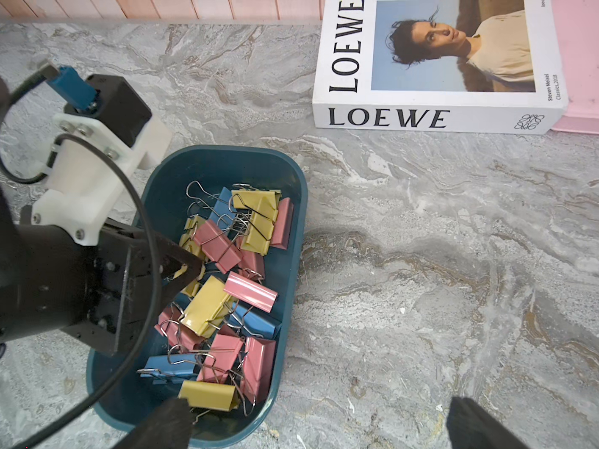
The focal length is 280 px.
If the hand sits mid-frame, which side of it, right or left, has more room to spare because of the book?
left
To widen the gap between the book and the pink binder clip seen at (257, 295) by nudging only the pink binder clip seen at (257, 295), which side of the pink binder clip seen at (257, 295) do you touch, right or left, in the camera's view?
right
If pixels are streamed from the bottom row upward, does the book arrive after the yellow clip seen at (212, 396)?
yes
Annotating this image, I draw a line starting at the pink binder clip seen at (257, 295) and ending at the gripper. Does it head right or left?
right
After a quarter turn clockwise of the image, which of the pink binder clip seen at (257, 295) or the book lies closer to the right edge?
the book
